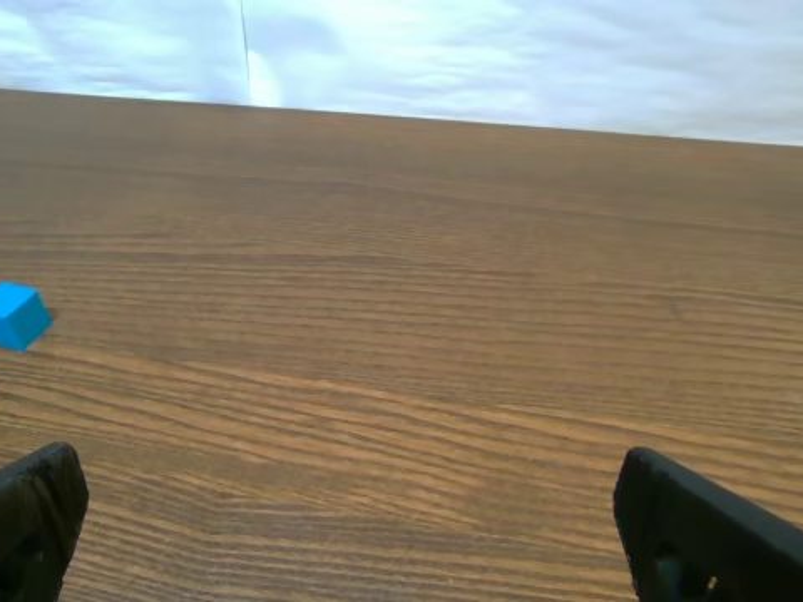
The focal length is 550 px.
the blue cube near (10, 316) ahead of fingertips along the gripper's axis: 19 centimeters.
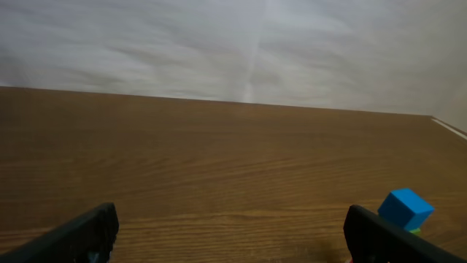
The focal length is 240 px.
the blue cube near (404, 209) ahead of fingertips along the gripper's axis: 15 centimeters.
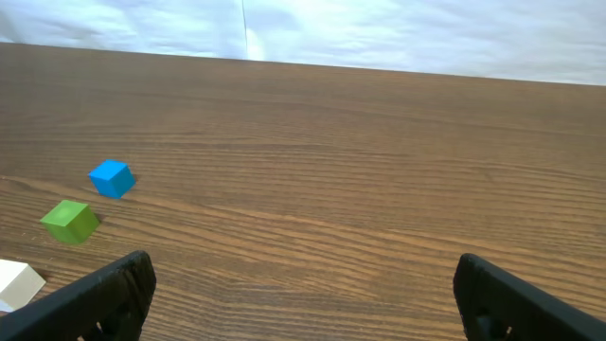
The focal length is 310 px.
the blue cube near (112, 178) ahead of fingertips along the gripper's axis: 19 centimeters.
